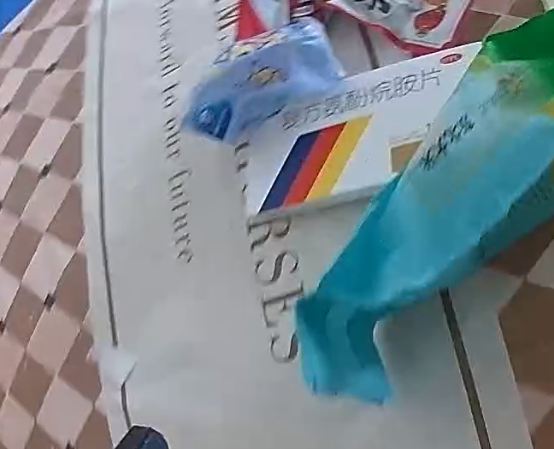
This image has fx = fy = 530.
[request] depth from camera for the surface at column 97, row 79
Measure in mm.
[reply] About 402 millimeters from the camera.
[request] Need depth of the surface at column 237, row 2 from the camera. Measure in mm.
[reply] Around 344 millimeters.
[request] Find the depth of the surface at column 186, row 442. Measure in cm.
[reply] It's roughly 27 centimeters from the lens.
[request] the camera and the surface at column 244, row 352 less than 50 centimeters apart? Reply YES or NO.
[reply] YES
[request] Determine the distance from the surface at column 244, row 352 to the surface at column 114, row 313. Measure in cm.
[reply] approx 10 centimeters
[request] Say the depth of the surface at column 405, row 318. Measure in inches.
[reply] The camera is 9 inches from the surface at column 405, row 318.
